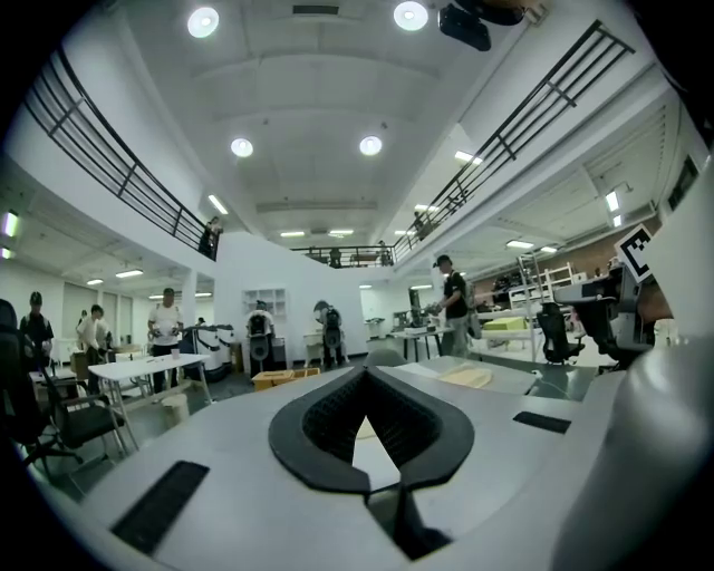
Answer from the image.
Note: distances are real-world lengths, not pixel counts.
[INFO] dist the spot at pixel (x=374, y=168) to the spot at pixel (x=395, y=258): 3.5 metres
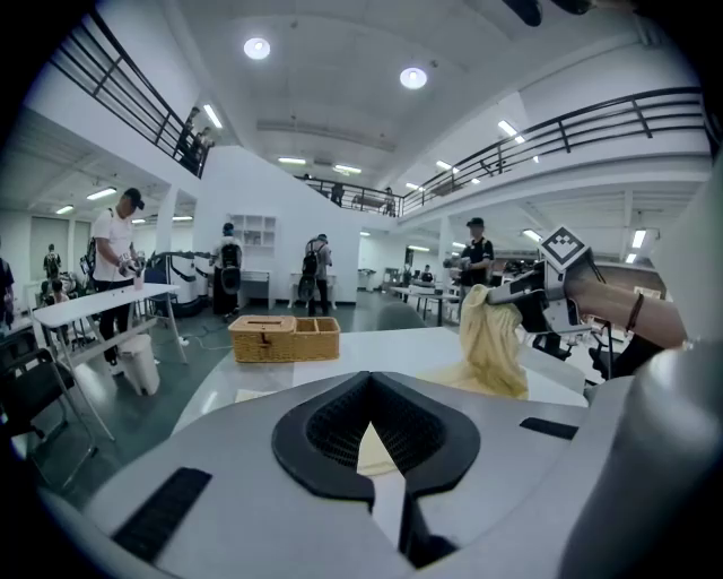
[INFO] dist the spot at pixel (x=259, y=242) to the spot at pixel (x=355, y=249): 2.2 metres
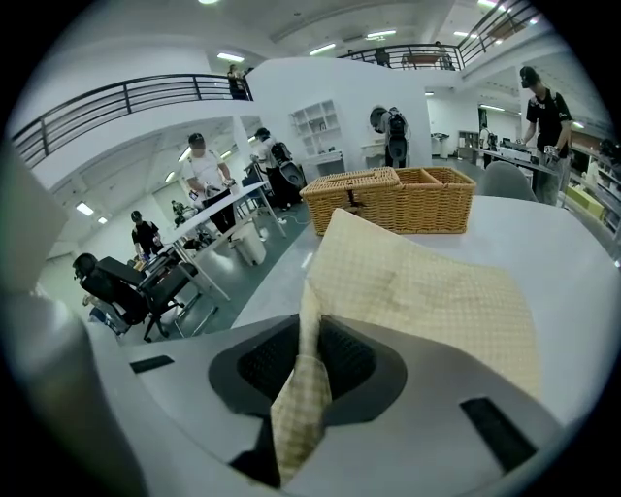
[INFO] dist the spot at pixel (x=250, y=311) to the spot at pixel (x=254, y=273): 1.4 metres
